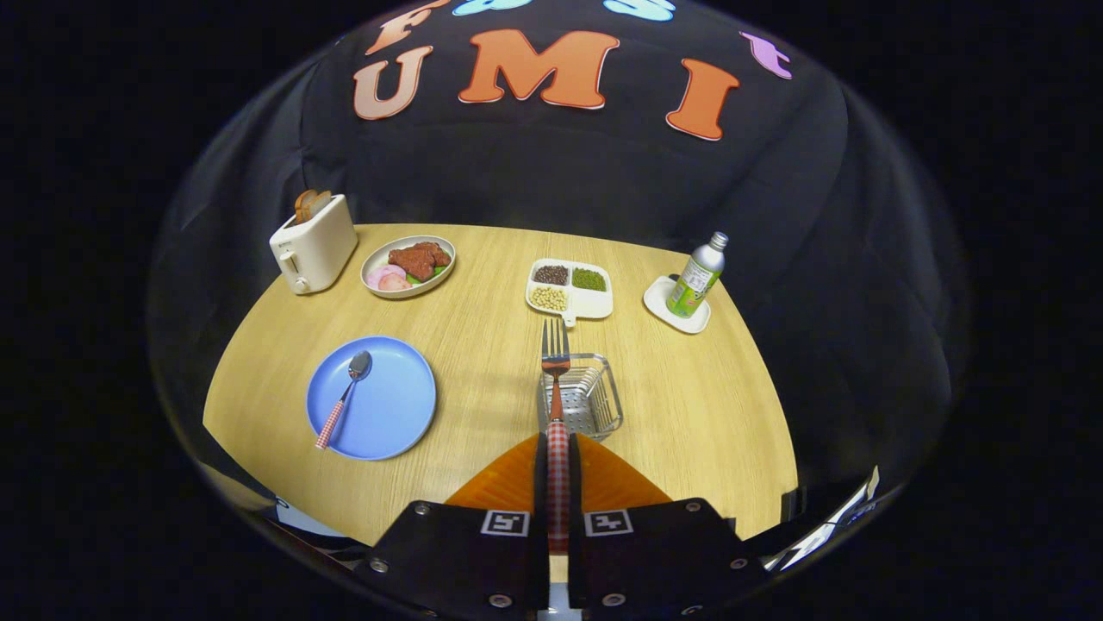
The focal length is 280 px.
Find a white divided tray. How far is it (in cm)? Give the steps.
Location: (588, 303)
Edge pixels: (526, 288), (611, 299)
Size in pixels = √((611 - 526)² + (299 - 288)²) = 86 px
True size ≈ 15.5 cm
Distance from the camera = focal length · true size / size in pixels = 280 · 15.5 / 86 = 50.5 cm
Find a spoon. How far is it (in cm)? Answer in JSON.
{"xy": [362, 360], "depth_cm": 33.9}
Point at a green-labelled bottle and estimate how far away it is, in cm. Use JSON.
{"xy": [702, 270], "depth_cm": 42.3}
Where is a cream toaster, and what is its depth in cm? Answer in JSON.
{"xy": [327, 251], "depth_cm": 41.1}
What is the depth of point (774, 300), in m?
0.752
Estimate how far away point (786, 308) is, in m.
0.702
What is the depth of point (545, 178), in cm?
64.3
